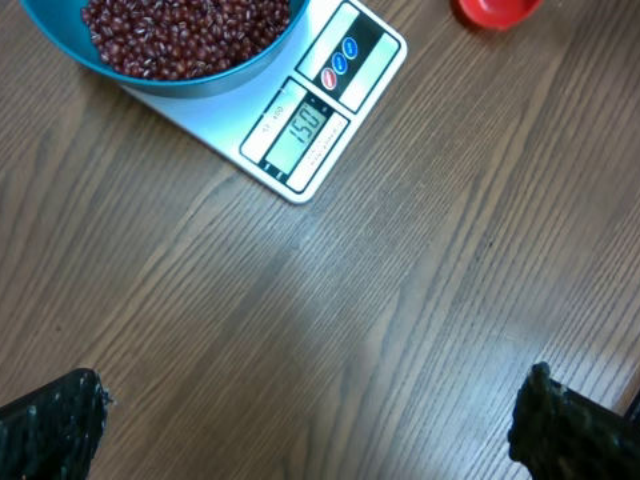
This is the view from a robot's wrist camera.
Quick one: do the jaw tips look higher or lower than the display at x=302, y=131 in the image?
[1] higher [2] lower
2
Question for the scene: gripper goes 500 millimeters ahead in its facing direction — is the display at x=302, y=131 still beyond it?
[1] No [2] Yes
1
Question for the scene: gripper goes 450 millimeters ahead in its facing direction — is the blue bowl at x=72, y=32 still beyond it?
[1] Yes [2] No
2
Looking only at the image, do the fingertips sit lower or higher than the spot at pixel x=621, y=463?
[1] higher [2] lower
1
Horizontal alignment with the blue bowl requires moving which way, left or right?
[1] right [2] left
2
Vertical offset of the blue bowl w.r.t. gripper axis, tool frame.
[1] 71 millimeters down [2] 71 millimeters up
2
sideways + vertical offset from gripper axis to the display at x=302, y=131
10 millimeters to the left, then 6 millimeters up.
